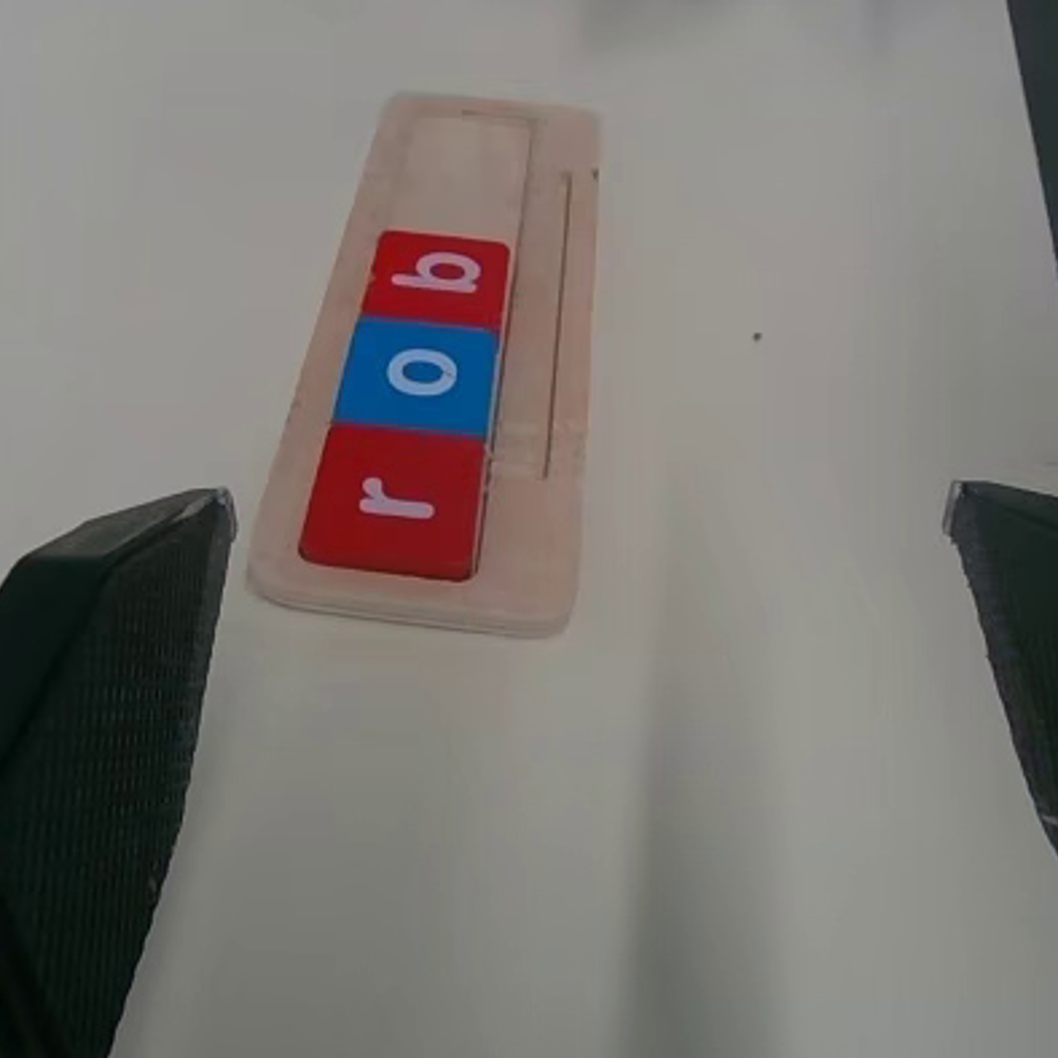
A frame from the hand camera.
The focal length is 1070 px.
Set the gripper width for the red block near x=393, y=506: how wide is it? 34 millimetres
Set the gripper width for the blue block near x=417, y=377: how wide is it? 33 millimetres
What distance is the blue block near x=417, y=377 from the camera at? 237 millimetres
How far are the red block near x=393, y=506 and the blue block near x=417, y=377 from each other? 35 millimetres
